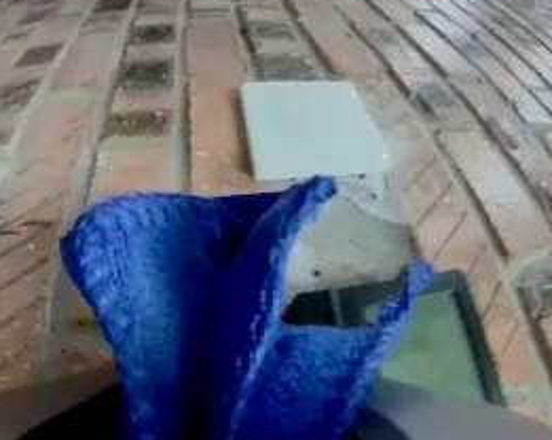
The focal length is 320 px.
Next, the distance between the control panel at pixel (443, 339) and the spot at (322, 1). (Unit: centimeters) -> 40 centimetres
Distance of the control panel at pixel (443, 339) from the lens? (Unit: centimeters) -> 13 centimetres
Does the spot at (58, 392) or the spot at (163, 115) sit farther from the camera? -> The spot at (163, 115)
Distance of the spot at (434, 206) from the lens? (Unit: centimeters) -> 19 centimetres
Tell me: the spot at (479, 252) or the spot at (322, 1), which is nearer the camera? -> The spot at (479, 252)
Depth check: which is nearer the camera, the spot at (508, 39) or the spot at (263, 89)? -> The spot at (263, 89)
